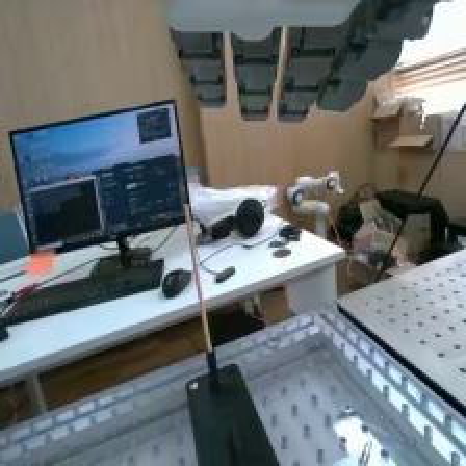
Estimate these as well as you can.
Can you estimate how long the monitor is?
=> Approximately 54.9 cm
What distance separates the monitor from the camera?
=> Approximately 97.4 cm
